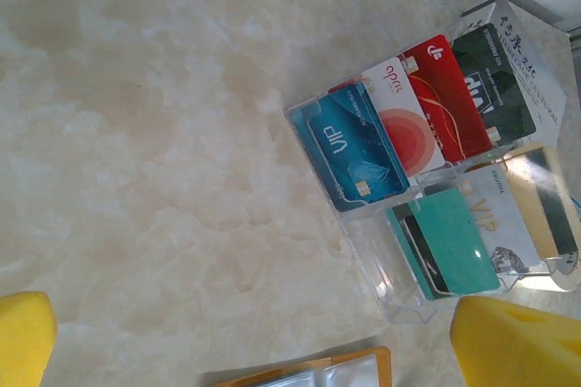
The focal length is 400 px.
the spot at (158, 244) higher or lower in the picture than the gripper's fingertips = higher
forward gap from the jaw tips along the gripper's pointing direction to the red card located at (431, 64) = 21 centimetres
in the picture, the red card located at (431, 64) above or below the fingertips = above
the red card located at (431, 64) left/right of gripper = right
